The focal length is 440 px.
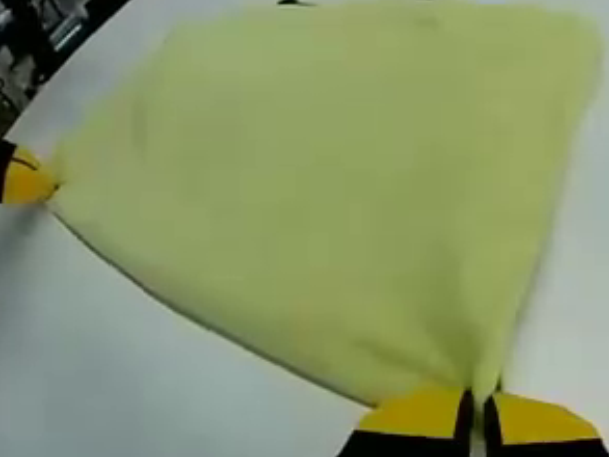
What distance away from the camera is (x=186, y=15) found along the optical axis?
0.42 metres

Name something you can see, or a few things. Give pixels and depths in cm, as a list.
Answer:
- garment [337,171]: 18.0 cm

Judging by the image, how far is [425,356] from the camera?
0.12m

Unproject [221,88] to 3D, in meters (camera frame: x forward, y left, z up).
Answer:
(0.263, 0.056, 0.084)

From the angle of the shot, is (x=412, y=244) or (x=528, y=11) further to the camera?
(x=528, y=11)

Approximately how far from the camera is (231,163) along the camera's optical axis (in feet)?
0.71

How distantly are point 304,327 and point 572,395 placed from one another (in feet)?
0.29

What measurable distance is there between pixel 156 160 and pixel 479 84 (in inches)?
7.21

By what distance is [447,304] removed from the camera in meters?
0.13

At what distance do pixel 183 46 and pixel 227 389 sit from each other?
0.28 metres

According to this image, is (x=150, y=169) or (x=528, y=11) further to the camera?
(x=150, y=169)

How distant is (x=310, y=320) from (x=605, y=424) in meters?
0.10

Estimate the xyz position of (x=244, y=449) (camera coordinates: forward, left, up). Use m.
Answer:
(0.141, 0.027, -0.076)

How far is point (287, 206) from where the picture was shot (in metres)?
0.18

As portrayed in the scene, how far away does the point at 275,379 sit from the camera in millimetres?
150

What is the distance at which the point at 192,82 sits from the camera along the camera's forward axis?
11.28 inches

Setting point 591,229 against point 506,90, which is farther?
point 506,90

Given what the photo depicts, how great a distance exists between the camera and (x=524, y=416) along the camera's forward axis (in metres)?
0.08
